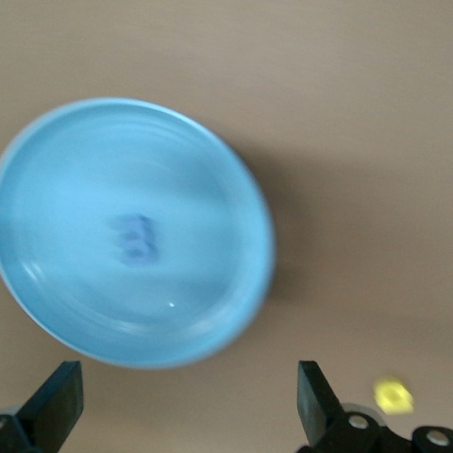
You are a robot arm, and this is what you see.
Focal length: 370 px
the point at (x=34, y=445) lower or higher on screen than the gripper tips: lower
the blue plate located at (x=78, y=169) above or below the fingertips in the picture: above
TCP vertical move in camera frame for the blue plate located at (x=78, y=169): up
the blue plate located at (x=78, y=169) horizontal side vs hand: left
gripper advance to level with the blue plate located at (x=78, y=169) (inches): 3.9
